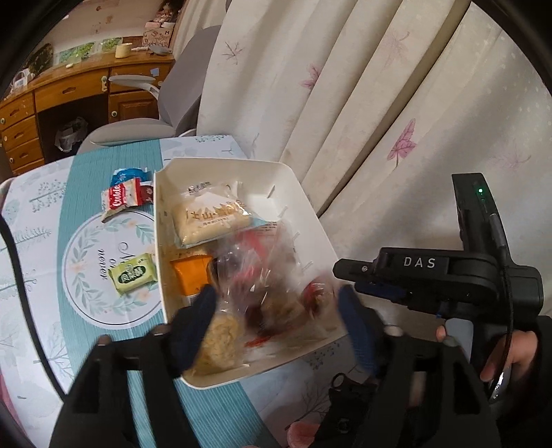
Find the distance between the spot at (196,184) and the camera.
I'd estimate 352 mm.
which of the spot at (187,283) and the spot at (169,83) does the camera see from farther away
The more distant is the spot at (169,83).
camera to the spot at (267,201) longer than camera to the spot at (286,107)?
yes
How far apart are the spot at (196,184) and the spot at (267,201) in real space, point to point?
Around 151 mm.
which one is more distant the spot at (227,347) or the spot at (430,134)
I think the spot at (227,347).
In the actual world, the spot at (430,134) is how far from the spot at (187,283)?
Roughly 317 mm.
